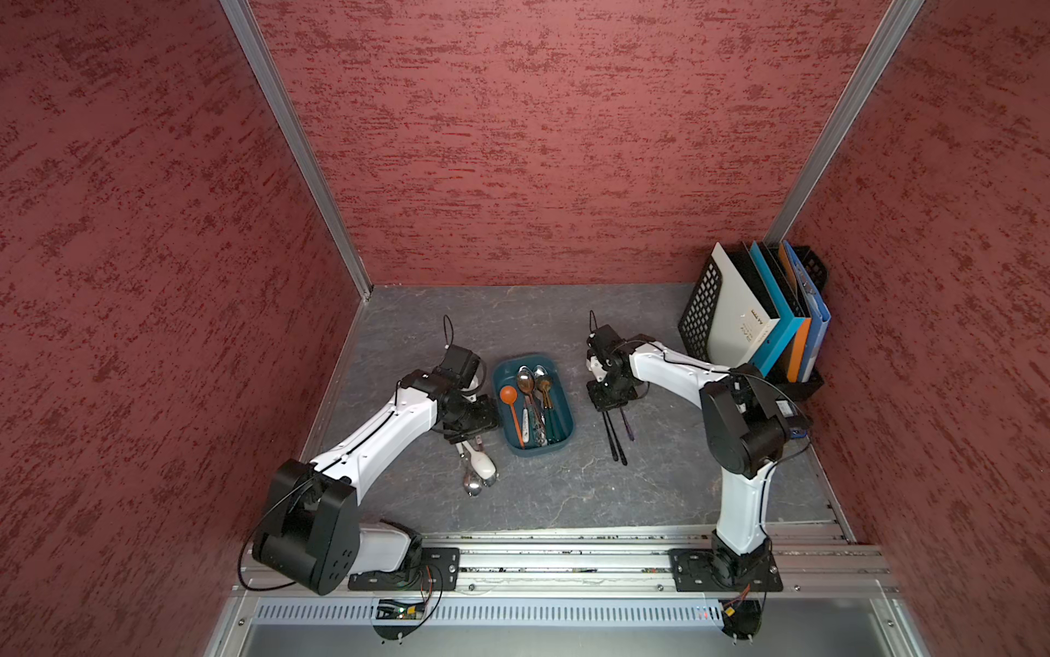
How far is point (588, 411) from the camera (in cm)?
97.2
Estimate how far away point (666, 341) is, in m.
1.12
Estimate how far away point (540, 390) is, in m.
0.99
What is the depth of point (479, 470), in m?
0.86
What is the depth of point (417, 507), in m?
0.83
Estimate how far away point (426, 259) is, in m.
1.19
